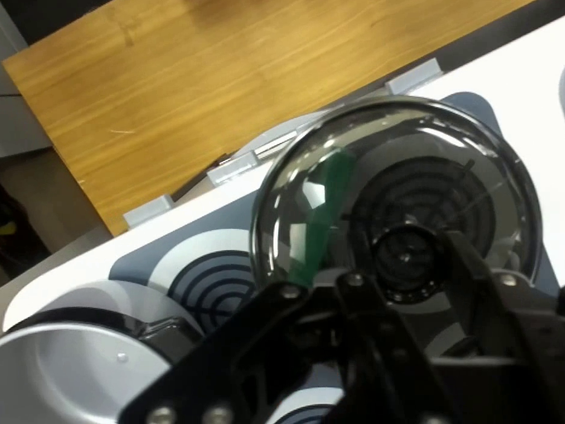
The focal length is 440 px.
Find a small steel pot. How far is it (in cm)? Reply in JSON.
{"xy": [76, 359], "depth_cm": 29.5}
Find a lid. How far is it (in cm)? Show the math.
Location: (398, 170)
Edge pixels: (264, 182), (540, 217)
Apparent span = sqrt((540 - 264)^2 + (217 - 182)^2) = 278 px
True span: about 11.2 cm
Depth = focal length * true span / apparent span = 440 * 11.2 / 278 = 17.7 cm
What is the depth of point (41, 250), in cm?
99.4
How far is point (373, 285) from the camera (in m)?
0.12
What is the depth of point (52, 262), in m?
0.80
